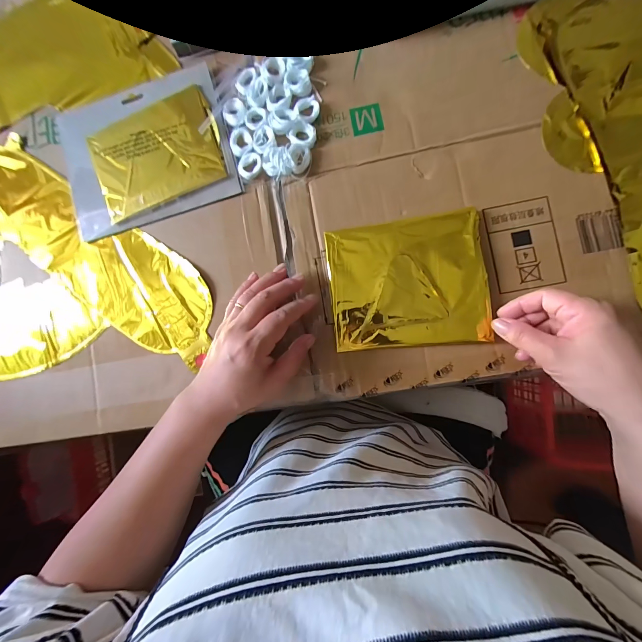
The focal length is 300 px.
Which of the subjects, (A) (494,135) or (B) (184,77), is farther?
(B) (184,77)

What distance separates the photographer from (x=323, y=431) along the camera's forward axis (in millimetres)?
329

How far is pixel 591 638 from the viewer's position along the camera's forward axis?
0.123 meters

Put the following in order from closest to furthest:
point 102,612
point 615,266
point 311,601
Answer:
point 311,601 → point 102,612 → point 615,266

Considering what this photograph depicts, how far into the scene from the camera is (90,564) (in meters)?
0.227

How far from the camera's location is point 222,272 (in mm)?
332

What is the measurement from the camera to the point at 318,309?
32.5cm

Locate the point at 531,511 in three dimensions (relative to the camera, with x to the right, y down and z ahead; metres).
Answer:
(0.419, 0.381, 0.595)

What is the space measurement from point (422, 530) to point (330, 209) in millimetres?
292

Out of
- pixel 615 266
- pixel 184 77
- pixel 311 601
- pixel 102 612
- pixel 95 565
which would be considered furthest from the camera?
pixel 184 77

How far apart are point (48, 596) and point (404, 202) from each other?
44.4 cm

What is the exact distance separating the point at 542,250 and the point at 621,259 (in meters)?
0.074

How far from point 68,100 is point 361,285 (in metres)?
0.451

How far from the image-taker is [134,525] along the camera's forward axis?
241 mm

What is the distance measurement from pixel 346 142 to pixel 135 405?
377 millimetres

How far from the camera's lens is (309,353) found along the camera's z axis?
32.3cm

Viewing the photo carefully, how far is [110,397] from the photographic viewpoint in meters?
0.339

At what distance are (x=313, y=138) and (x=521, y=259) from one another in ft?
0.837

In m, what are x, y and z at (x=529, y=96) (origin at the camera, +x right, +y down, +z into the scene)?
(0.218, -0.234, 0.311)

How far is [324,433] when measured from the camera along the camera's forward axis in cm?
32.6

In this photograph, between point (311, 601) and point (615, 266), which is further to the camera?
point (615, 266)

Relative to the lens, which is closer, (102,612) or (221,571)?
(221,571)

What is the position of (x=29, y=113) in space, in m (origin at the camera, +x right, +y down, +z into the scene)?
(-0.374, -0.267, 0.383)
